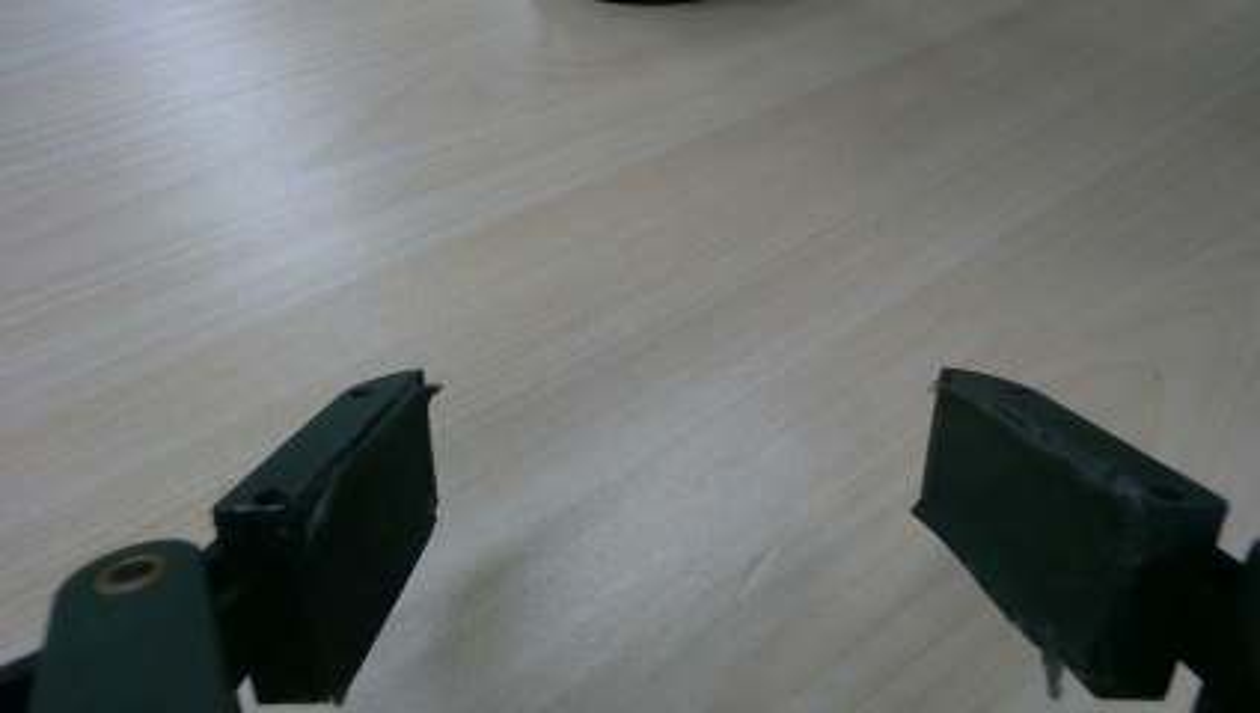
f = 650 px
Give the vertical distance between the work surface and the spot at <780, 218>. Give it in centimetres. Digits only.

0.0

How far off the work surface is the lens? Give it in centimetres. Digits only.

11.7

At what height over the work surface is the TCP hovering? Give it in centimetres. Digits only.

2.2

